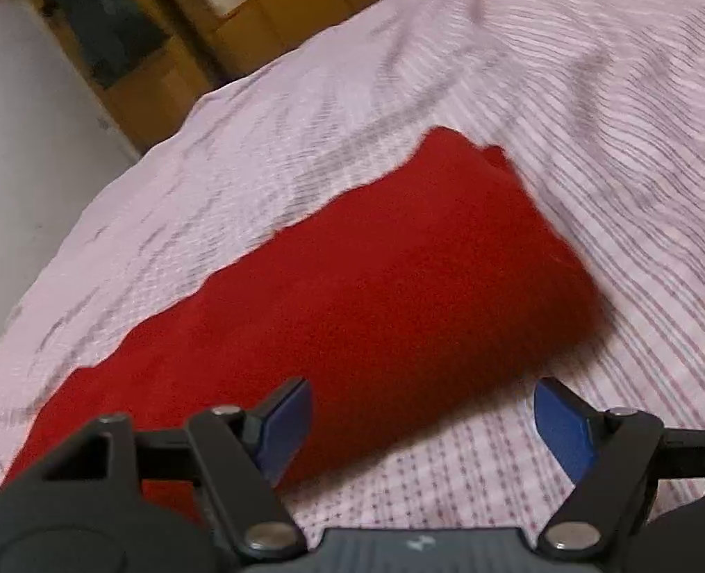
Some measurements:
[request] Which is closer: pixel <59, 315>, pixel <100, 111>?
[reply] pixel <59, 315>
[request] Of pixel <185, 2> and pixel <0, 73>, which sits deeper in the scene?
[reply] pixel <185, 2>
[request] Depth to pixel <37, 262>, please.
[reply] approximately 7.8 ft
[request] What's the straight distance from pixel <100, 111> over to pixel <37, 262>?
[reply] approximately 4.8 ft
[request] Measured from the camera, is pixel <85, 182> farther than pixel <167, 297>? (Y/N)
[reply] Y
